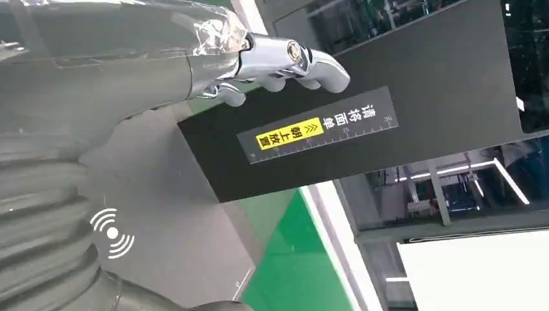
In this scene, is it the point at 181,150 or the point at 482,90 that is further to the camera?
the point at 181,150

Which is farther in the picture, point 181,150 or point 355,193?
point 355,193

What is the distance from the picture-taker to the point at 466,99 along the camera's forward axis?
0.274 metres

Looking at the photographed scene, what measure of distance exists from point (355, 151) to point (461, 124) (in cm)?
11.5

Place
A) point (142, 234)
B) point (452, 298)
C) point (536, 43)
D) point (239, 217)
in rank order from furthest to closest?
point (452, 298), point (239, 217), point (142, 234), point (536, 43)

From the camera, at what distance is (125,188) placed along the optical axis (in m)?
0.330

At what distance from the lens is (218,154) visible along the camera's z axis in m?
0.423

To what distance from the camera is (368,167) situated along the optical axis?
34.5cm

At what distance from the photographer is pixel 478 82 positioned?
0.264 meters

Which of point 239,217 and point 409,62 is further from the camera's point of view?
point 239,217

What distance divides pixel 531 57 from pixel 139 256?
0.448 metres

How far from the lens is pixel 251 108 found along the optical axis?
370 mm

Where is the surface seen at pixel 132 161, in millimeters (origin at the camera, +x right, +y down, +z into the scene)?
(-177, 8, 347)

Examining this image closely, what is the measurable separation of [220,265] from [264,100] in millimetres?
266

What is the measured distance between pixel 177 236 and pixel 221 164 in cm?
11.9

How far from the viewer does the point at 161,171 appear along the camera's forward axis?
1.257 feet

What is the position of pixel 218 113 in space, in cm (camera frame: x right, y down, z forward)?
(-7.9, -5.9, 39.3)

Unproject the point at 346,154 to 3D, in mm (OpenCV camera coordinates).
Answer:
(91, -1, 347)

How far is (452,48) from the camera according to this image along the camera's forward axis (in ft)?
0.857

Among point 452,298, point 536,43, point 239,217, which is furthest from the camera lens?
point 452,298

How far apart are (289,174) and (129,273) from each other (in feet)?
0.744

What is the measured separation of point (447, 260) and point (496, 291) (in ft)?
1.420

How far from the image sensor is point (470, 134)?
0.936 ft
